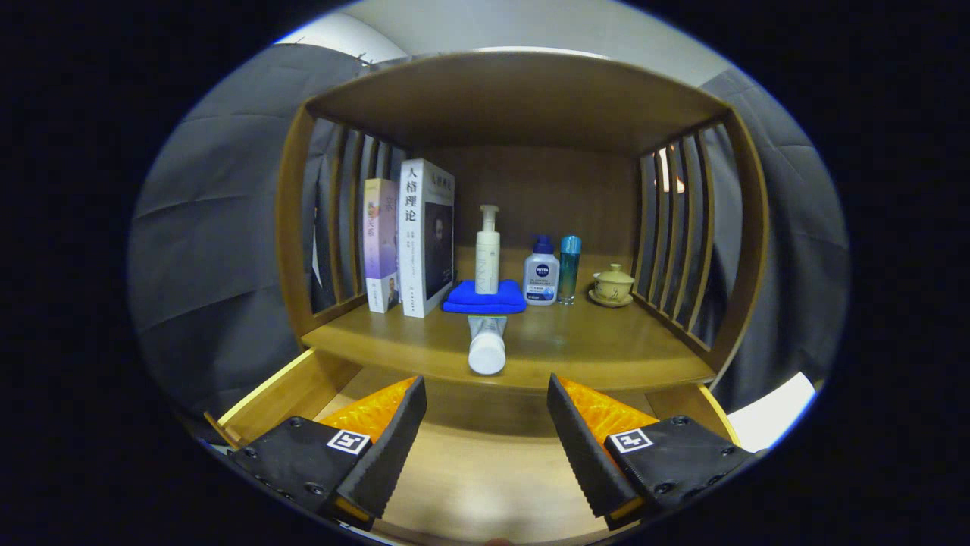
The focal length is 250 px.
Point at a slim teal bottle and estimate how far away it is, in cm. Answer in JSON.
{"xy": [568, 267], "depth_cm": 43.2}
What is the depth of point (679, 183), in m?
0.29
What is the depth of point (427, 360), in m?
0.26
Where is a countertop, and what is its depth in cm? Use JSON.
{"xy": [583, 349], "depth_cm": 28.5}
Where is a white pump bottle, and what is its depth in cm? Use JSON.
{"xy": [487, 254], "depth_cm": 43.9}
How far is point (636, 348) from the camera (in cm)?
27.7
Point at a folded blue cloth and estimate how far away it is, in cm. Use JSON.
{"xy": [483, 297], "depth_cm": 40.1}
